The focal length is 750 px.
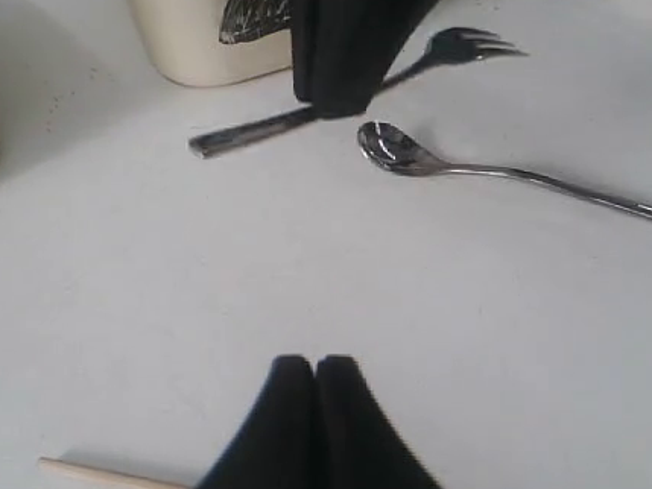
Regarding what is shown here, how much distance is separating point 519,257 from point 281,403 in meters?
0.243

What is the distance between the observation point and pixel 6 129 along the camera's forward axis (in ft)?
1.446

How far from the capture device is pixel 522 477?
0.838 ft

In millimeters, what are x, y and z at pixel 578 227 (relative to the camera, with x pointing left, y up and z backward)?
(-111, 8, -335)

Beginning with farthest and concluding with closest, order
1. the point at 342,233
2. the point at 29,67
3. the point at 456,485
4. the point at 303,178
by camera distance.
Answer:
1. the point at 29,67
2. the point at 303,178
3. the point at 342,233
4. the point at 456,485

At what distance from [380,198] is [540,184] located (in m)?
0.075

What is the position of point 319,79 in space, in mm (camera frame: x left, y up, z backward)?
(2, 56, -252)

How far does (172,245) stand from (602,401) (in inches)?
7.72

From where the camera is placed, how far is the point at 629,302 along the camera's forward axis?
0.993 ft

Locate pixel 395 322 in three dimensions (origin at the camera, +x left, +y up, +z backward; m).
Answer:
(-0.028, -0.032, -0.306)

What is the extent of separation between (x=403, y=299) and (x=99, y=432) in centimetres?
13.0

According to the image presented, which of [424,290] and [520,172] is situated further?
[520,172]

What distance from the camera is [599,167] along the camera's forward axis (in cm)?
36.2

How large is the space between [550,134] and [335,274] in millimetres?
142

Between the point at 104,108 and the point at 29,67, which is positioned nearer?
the point at 104,108

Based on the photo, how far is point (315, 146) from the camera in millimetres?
398

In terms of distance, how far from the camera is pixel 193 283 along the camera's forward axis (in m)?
0.333

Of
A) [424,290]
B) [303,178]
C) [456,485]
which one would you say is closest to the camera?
[456,485]

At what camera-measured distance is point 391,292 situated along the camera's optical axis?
12.53 inches

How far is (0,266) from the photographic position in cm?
35.5

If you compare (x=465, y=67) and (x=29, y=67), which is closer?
(x=465, y=67)

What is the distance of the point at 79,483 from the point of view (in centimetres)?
26.9

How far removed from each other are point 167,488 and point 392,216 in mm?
157
